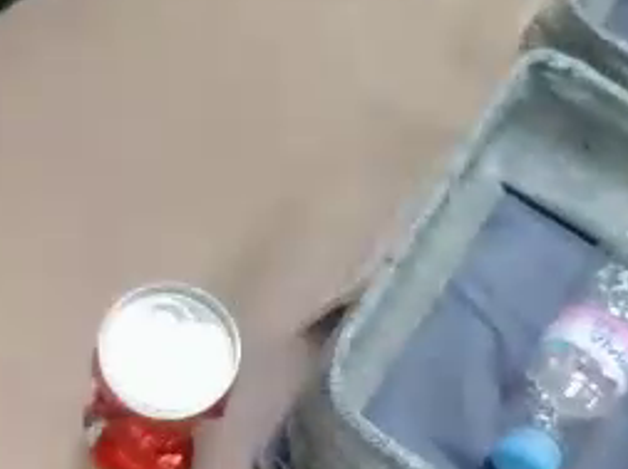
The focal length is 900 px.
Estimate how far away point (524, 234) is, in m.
0.542
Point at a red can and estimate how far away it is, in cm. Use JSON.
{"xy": [165, 366], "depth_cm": 32.2}
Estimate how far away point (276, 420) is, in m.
0.450
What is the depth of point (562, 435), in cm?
47.3
